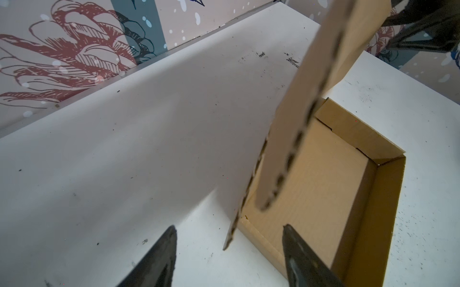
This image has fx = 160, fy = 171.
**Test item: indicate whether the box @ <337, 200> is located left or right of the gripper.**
right

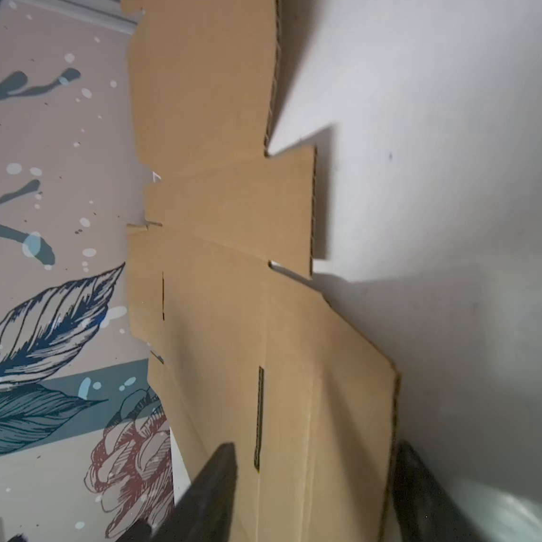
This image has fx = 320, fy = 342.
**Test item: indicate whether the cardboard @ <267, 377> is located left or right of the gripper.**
left

